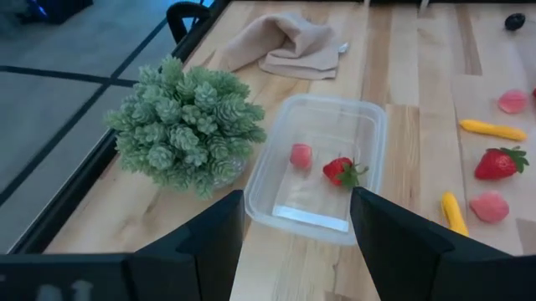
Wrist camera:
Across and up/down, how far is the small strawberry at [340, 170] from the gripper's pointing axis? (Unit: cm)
Move the gripper 6.6 centimeters right and 6.4 centimeters down.
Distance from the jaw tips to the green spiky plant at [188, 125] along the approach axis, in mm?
Around 144 millimeters to go.
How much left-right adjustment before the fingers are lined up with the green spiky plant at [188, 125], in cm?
From here, 8.6 centimeters left.
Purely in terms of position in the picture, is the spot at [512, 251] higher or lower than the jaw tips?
The spot at [512, 251] is lower in the picture.
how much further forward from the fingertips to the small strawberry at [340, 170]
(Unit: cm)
17.7 centimeters ahead.
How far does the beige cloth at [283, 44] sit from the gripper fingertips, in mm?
Around 419 millimeters, I'd say.
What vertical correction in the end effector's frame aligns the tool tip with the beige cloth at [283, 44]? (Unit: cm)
The up/down move of the end effector in its own frame that lines it up with the beige cloth at [283, 44] is 7.3 centimeters up.
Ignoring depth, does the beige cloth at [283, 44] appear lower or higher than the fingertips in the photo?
The beige cloth at [283, 44] is higher in the photo.
